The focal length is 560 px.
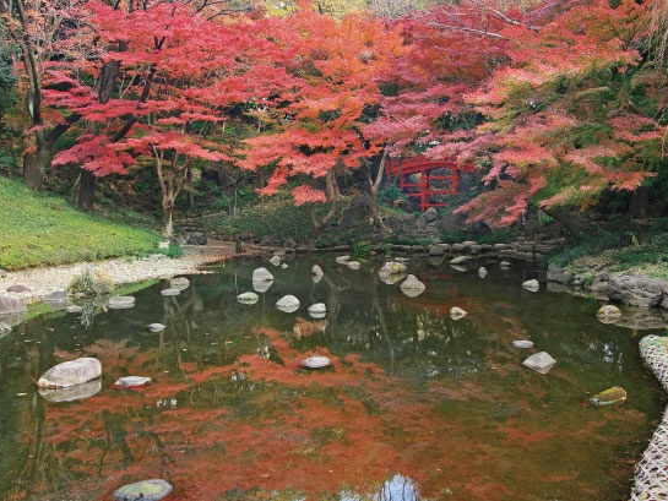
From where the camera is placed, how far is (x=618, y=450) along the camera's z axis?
4.35 metres

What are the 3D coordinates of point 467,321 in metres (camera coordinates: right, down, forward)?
(2.11, 1.12, 8.83)

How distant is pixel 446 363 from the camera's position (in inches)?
264

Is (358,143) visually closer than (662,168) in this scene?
No

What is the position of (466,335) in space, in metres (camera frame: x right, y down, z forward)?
(1.90, 1.21, 8.01)

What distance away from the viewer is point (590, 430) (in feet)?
15.4

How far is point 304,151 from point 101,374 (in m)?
13.4

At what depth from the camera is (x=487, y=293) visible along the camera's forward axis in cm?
1110

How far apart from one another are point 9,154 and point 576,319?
18107mm

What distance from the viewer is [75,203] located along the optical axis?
1821cm

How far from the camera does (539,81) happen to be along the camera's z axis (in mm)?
9001

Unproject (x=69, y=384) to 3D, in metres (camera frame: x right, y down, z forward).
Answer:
(-2.69, 1.36, 5.80)

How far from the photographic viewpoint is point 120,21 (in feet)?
46.7

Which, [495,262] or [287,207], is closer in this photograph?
[495,262]

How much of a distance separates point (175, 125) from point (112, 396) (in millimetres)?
14512

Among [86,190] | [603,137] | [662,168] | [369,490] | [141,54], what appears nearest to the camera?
[369,490]

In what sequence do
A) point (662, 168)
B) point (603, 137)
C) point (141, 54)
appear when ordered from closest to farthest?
point (603, 137) < point (662, 168) < point (141, 54)

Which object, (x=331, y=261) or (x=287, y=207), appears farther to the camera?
(x=287, y=207)

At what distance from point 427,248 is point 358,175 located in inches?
271

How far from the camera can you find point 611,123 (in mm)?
9557

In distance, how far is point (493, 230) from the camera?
17.4 metres

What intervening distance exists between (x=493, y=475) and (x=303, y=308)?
6169 millimetres

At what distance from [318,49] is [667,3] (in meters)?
11.8
